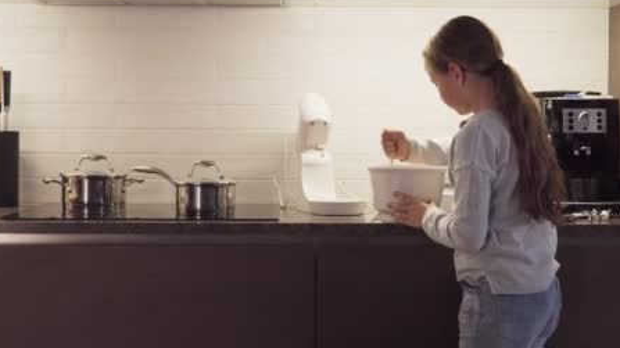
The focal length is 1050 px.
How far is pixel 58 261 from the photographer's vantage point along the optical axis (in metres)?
2.80

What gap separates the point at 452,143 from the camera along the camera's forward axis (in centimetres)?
239

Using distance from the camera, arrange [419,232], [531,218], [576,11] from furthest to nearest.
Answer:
1. [576,11]
2. [419,232]
3. [531,218]

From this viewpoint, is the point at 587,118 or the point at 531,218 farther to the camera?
the point at 587,118

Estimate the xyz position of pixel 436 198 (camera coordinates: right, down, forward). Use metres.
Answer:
(0.34, 0.07, 2.81)

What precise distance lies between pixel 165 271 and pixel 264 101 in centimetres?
81

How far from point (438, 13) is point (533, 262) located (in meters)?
1.26

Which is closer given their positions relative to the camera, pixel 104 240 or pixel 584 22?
pixel 104 240

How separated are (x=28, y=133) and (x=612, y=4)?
1908 mm

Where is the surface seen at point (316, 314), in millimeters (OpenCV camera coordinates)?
(19, 376, 2811)

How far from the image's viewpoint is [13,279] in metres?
2.80

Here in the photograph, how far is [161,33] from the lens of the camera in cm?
339

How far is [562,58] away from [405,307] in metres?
1.10

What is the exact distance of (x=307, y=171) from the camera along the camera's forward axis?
3094 mm

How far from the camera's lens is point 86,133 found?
11.1ft

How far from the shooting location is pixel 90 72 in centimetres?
339

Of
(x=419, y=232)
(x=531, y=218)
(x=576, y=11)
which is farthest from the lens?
(x=576, y=11)

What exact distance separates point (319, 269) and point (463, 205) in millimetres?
610

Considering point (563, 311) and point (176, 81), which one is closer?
point (563, 311)

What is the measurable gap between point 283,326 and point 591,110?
107cm

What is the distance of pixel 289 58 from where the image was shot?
3.39m

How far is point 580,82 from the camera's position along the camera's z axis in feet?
11.1

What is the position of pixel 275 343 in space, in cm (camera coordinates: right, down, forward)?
(-9, 46, 282)
